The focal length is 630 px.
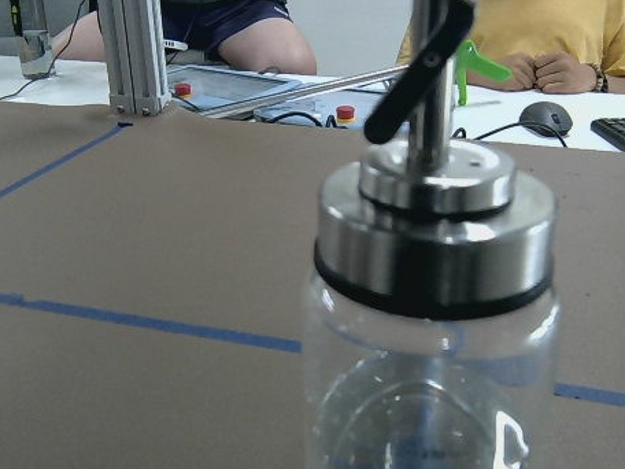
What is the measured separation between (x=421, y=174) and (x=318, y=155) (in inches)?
20.65

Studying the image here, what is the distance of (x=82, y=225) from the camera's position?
1.651ft

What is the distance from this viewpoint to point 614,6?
1.435 meters

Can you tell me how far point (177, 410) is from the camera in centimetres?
31.5

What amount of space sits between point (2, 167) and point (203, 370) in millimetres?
388

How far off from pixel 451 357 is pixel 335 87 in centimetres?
102.0

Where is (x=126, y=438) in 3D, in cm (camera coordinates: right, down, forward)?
(-8.7, 9.5, 30.0)

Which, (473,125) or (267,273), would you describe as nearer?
(267,273)

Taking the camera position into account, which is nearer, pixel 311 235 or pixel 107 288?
pixel 107 288

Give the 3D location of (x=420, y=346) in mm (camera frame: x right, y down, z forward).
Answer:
(21, 22, 125)

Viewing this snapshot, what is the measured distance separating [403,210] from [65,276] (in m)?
0.363

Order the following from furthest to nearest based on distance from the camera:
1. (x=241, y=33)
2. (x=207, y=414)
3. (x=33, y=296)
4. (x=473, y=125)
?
(x=241, y=33), (x=473, y=125), (x=33, y=296), (x=207, y=414)

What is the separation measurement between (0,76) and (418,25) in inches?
59.36

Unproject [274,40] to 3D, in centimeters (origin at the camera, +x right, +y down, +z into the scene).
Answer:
(-9.4, -48.3, 157.2)

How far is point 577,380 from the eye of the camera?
0.332m

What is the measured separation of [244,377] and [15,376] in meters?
0.121

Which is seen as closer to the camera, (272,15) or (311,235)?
(311,235)

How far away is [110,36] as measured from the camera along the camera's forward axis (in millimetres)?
714

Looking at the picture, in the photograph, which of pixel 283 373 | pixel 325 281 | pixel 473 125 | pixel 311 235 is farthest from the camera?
pixel 473 125

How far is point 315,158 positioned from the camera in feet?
2.086

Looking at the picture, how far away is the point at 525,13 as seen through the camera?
1435mm

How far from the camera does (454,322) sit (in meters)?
0.122

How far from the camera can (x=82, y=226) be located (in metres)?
0.501
